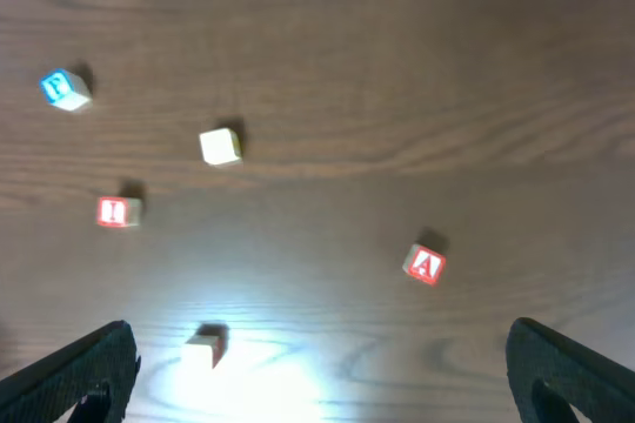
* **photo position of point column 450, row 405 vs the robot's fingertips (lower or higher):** Lower
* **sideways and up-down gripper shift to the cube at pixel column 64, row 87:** Left: 27.1 centimetres, up: 2.2 centimetres
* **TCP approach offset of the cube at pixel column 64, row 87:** 34.8 centimetres
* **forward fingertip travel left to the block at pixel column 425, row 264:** 25.1 centimetres
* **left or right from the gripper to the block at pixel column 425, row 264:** Right
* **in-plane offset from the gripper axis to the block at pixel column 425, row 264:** Right: 10.7 centimetres, down: 13.6 centimetres
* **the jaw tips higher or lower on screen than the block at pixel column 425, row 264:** Lower
